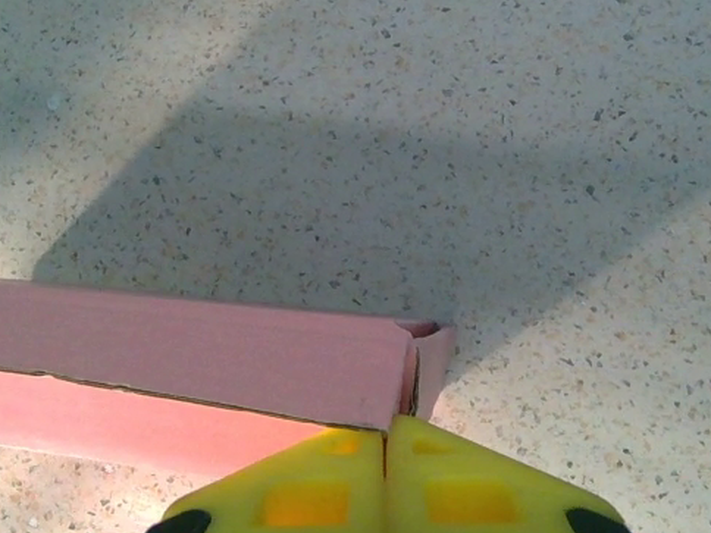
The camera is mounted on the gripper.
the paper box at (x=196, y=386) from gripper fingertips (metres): 0.03
